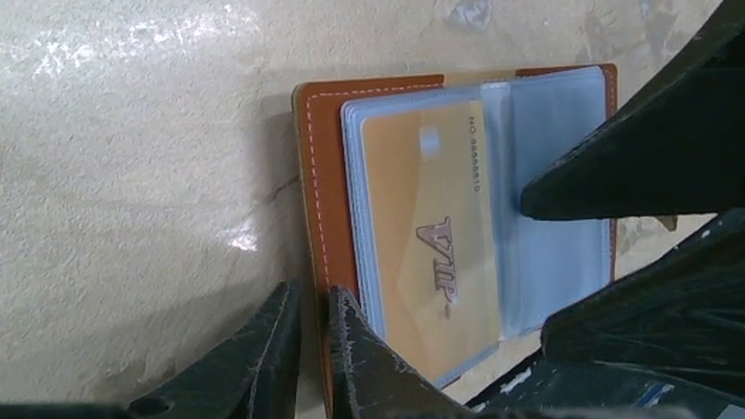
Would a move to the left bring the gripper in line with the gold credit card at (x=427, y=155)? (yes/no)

No

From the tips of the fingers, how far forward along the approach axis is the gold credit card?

41 millimeters

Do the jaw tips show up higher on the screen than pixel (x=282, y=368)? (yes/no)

Yes

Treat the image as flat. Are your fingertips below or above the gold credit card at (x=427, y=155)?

Below

